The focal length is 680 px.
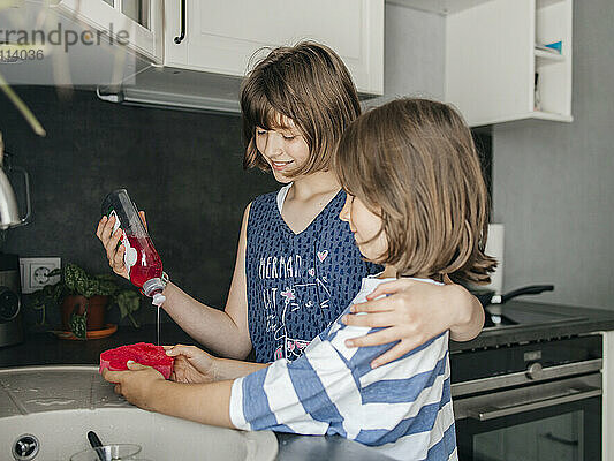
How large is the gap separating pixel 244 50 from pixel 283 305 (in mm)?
681

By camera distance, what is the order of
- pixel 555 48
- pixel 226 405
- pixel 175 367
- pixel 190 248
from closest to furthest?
pixel 226 405
pixel 175 367
pixel 190 248
pixel 555 48

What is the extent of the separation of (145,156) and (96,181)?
0.14 m

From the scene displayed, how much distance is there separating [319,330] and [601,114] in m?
2.06

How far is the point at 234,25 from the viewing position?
1.55 m

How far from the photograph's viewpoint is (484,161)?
235 cm

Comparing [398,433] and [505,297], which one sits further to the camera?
[505,297]

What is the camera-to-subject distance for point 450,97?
2.30m

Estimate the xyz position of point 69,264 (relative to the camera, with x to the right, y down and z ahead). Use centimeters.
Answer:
(-56, 8, 160)

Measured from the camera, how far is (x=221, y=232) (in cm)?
187

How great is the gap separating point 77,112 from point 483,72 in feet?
4.11

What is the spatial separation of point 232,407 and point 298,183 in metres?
0.60

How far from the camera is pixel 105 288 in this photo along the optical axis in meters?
1.59

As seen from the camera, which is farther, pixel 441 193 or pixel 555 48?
pixel 555 48

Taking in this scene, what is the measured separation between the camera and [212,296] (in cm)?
185

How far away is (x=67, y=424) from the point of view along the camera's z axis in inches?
32.0

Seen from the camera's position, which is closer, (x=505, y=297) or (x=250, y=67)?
(x=250, y=67)

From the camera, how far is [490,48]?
7.05 feet

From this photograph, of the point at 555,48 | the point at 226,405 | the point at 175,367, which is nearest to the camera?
the point at 226,405

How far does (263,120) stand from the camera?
1.11 m

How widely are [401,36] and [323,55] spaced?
3.92 feet

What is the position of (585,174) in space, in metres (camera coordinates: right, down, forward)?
(1.09, -0.22, 2.67)

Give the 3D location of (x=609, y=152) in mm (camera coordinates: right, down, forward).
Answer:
(1225, -314, 2749)
